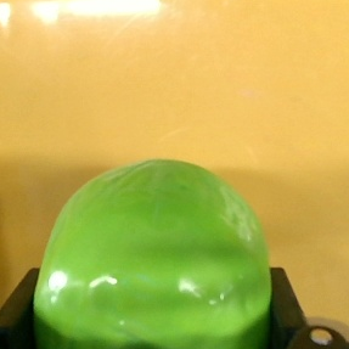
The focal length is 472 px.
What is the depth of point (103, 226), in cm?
13.6
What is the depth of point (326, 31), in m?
0.200
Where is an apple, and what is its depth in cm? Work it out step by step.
Position in the image: (152, 278)
Edge pixels: (35, 288), (271, 288)
Size in pixels = 271 − 35 = 236 px
Real size ≈ 6.6 cm
Distance = focal length × real size / size in pixels = 472 × 6.6 / 236 = 13.2 cm
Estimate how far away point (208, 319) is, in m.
0.126
